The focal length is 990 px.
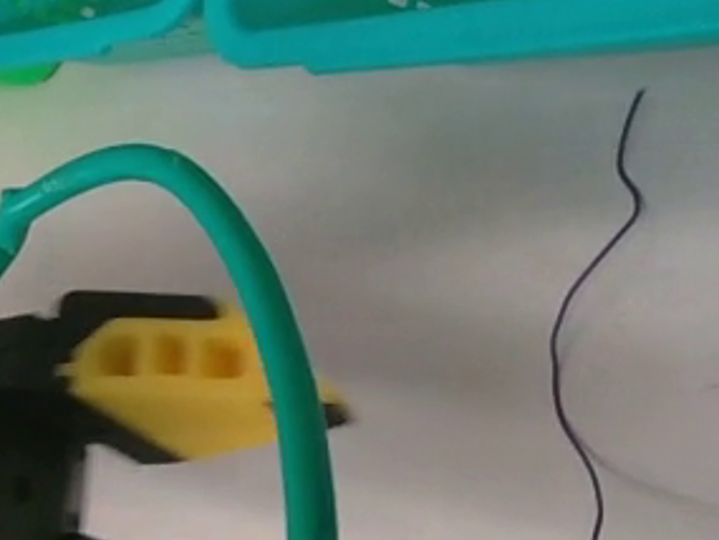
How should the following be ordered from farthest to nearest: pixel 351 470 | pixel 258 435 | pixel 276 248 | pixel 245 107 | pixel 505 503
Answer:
1. pixel 245 107
2. pixel 276 248
3. pixel 351 470
4. pixel 505 503
5. pixel 258 435

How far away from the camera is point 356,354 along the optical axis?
42.0cm

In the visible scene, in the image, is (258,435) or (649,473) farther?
(649,473)

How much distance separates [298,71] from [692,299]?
232 millimetres

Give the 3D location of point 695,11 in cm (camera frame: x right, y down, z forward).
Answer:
(7.6, -5.8, 23.5)

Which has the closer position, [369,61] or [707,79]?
[369,61]

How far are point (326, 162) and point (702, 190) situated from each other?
0.177 meters

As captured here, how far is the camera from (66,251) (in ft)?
1.950

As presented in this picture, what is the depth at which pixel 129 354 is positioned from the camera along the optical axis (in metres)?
0.231

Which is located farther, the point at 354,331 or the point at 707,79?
the point at 354,331

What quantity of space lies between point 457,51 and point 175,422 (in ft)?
0.421

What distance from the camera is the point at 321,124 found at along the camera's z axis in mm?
465

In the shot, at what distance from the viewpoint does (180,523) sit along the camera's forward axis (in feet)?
1.543

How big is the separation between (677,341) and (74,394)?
198mm

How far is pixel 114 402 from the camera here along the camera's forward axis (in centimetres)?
22.9

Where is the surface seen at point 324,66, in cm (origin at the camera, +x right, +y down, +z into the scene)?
(-1.2, -6.3, 31.6)

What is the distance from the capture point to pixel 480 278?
38.6cm

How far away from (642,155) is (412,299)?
0.106 metres

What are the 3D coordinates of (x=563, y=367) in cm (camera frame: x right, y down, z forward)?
(7.1, 3.4, 35.4)

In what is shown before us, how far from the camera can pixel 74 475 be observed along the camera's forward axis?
0.813ft

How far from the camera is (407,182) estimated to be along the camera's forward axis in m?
0.422

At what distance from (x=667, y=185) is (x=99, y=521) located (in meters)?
0.338

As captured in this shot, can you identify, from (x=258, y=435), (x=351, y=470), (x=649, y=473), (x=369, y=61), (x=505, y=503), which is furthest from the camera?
(x=351, y=470)
